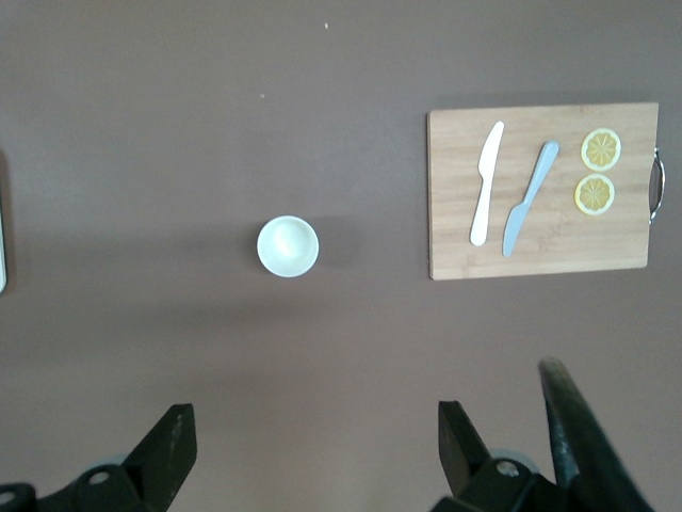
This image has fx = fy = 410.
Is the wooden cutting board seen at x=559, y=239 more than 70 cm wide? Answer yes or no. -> No
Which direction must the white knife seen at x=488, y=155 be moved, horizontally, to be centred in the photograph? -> Left
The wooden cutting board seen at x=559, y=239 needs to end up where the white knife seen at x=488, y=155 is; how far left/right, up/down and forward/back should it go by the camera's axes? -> Left: 11.5 cm / up: 11.7 cm / back: 2.7 cm
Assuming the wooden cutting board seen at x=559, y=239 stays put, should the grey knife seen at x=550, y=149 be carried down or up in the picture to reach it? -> Down
